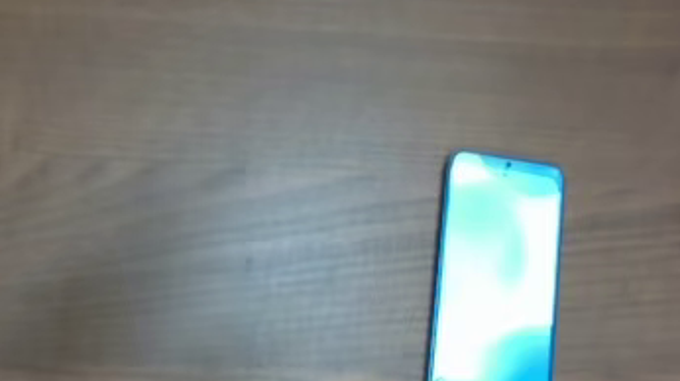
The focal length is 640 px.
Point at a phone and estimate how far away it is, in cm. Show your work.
Position in the image: (492, 342)
Endpoints: (434, 283), (556, 293)
Size in the image = √((556 - 434)² + (293 - 283)²) = 122 px
Actual size ≈ 7.7 cm
Distance = focal length × actual size / size in the image = 640 × 7.7 / 122 = 40.4 cm
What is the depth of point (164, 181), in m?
0.388
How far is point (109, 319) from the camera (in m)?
0.373
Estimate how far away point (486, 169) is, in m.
0.399
